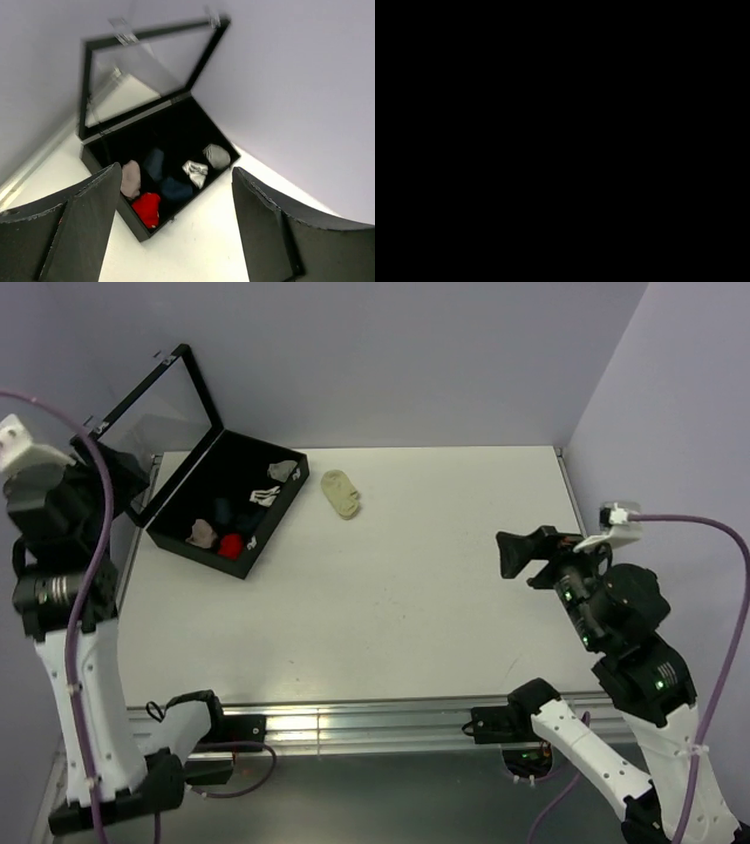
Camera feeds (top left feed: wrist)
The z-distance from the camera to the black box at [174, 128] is 66cm.
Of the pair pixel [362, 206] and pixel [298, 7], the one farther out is pixel [362, 206].
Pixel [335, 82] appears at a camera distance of 54cm.
